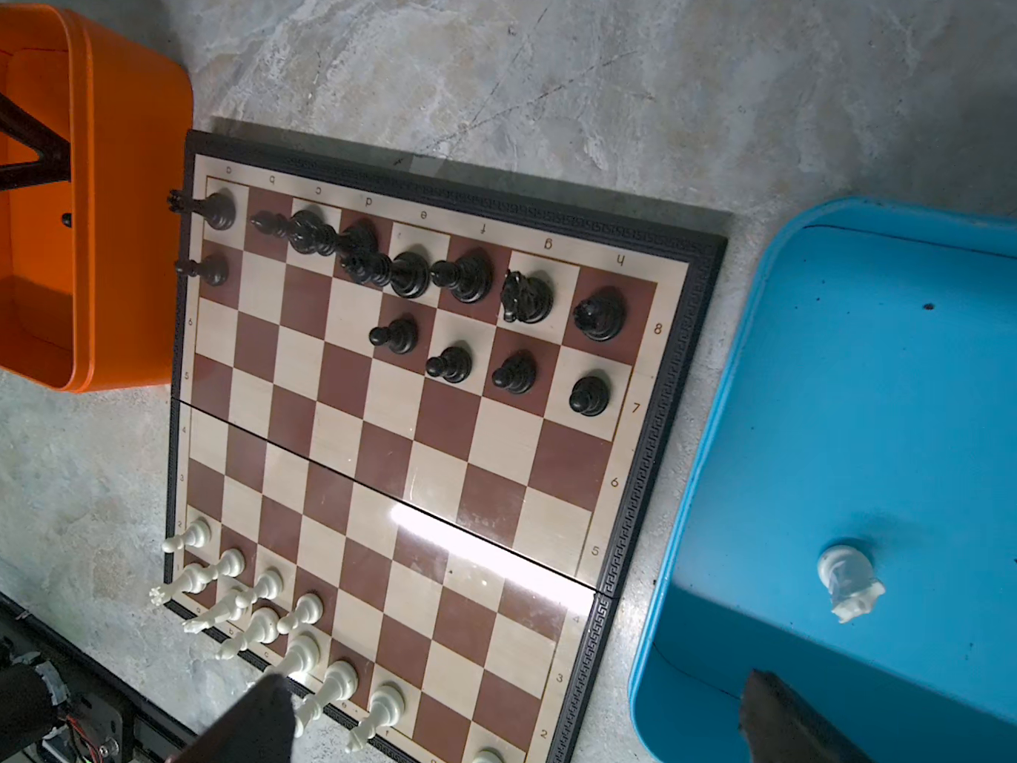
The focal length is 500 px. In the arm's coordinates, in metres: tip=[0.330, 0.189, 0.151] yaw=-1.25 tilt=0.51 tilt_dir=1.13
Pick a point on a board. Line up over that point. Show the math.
Board: pixel (433, 501)
Where the gripper would land: (624, 507)
Gap right in the image ~ -0.093 m
Gap up in the image ~ -0.007 m
Image right, in the arm's axes = (cos(yaw), sin(yaw)) = (cos(-1.25), sin(-1.25)) = (0.315, -0.949)
Image up, in the arm's axes = (-sin(yaw), cos(yaw)) = (0.949, 0.315)
Move = gap right * image right + gap up * image up = -0.093 * (0.315, -0.949) + (-0.007) * (0.949, 0.315) = (-0.036, 0.086) m
Target = tip + move = (0.330, 0.189) + (-0.036, 0.086) = (0.294, 0.275) m
Distance to move = sqrt((-0.036)**2 + 0.086**2) = 0.093 m
Lined up to begin with (within 0.02 m)? 0.093 >= 0.02, so no
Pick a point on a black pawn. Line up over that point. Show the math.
Black pawn: pixel (591, 390)
Where the gripper would land: (624, 507)
Gap right in the image ~ -0.012 m
Gap up in the image ~ 0.046 m
Image right, in the arm's axes = (cos(yaw), sin(yaw)) = (cos(-1.25), sin(-1.25)) = (0.315, -0.949)
Image up, in the arm's axes = (-sin(yaw), cos(yaw)) = (0.949, 0.315)
Move = gap right * image right + gap up * image up = -0.012 * (0.315, -0.949) + 0.046 * (0.949, 0.315) = (0.040, 0.026) m
Target = tip + move = (0.330, 0.189) + (0.040, 0.026) = (0.370, 0.215) m
Distance to move = sqrt(0.040**2 + 0.026**2) = 0.048 m
Lined up to begin with (within 0.02 m)? 0.048 >= 0.02, so no
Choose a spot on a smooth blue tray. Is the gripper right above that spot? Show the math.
Smooth blue tray: pixel (942, 340)
Where the gripper would land: (624, 507)
Gap right in the image ~ 0.107 m
Gap up in the image ~ 0.065 m
Image right, in the arm's axes = (cos(yaw), sin(yaw)) = (cos(-1.25), sin(-1.25)) = (0.315, -0.949)
Image up, in the arm's axes = (-sin(yaw), cos(yaw)) = (0.949, 0.315)
Move = gap right * image right + gap up * image up = 0.107 * (0.315, -0.949) + 0.065 * (0.949, 0.315) = (0.095, -0.081) m
Target = tip + move = (0.330, 0.189) + (0.095, -0.081) = (0.425, 0.108) m
Distance to move = sqrt(0.095**2 + (-0.081)**2) = 0.125 m
Lined up (within 0.02 m)? 0.125 >= 0.02, so no
